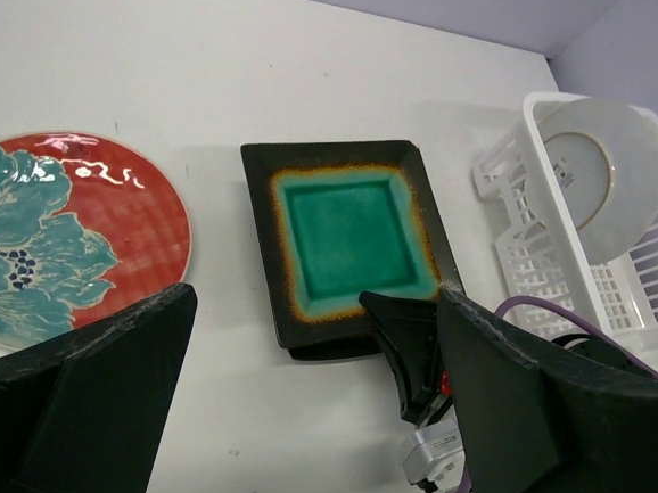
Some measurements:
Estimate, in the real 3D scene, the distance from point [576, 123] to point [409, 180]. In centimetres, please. 23.7
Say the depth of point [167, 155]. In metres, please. 0.493
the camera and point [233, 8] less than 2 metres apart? Yes.
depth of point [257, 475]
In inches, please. 16.2
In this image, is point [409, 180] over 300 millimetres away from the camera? Yes.
